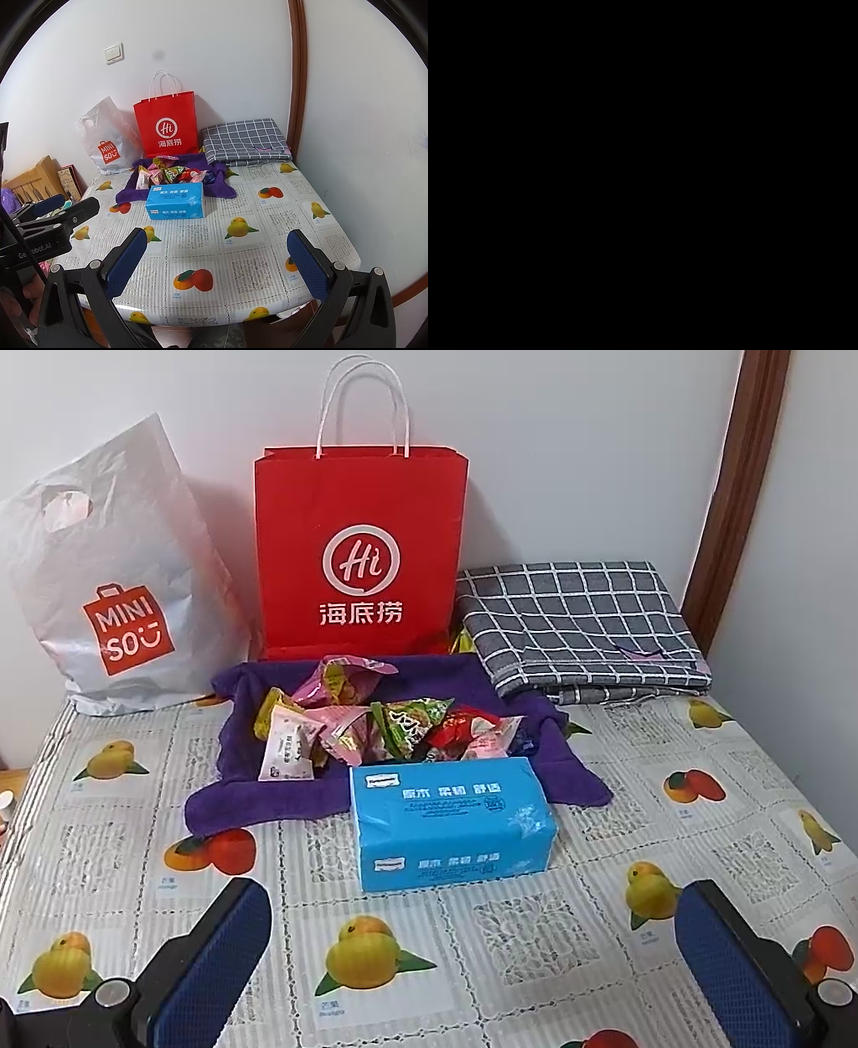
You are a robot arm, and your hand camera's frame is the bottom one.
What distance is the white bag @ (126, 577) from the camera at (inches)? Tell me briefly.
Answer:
Roughly 18 inches.
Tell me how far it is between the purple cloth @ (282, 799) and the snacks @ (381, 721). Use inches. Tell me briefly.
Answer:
Roughly 4 inches in a straight line.
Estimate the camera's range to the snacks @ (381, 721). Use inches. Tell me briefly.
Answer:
18 inches from the camera.
